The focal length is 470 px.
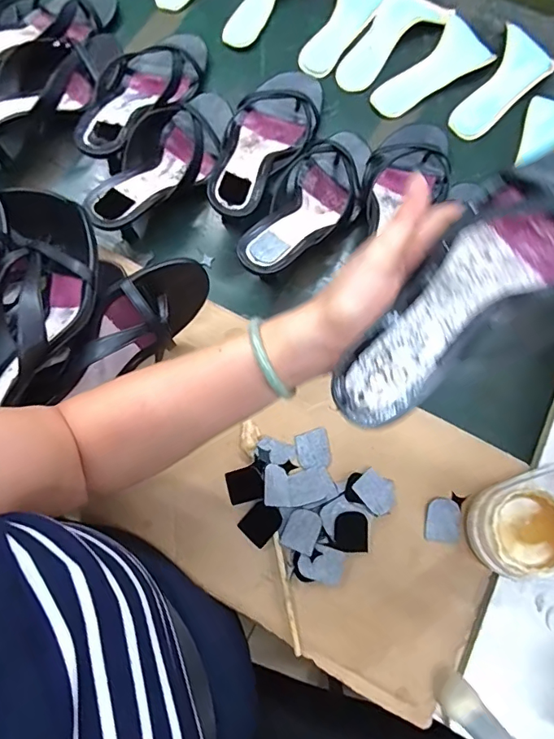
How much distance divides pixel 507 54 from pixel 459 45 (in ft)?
0.203

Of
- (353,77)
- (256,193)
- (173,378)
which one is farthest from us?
(353,77)

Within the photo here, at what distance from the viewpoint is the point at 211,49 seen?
0.629 m

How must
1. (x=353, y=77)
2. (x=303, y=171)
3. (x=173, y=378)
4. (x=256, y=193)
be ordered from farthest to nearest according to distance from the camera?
(x=353, y=77)
(x=303, y=171)
(x=256, y=193)
(x=173, y=378)

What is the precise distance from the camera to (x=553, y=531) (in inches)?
15.99

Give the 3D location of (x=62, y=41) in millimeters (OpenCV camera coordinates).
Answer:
(-258, -393, 572)

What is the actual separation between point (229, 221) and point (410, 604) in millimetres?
447

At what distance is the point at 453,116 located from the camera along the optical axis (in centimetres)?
61.4

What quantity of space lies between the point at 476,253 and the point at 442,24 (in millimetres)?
521

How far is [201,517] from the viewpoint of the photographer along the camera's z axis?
1.405ft

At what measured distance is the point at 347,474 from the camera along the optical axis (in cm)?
43.9

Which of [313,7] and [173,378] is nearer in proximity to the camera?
[173,378]

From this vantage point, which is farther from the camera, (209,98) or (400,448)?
(209,98)

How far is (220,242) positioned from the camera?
55.0cm

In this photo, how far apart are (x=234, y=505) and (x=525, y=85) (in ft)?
2.068

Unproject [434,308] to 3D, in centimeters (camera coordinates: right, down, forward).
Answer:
(9.8, -3.7, 29.7)

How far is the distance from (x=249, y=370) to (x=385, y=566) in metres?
0.240

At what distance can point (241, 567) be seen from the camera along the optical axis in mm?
416

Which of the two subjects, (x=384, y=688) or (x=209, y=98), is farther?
(x=209, y=98)

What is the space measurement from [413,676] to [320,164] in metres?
0.541

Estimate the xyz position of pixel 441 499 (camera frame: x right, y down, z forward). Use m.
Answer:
(0.154, 0.122, 0.439)

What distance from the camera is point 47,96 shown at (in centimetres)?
52.7

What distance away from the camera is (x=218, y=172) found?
50.3 cm
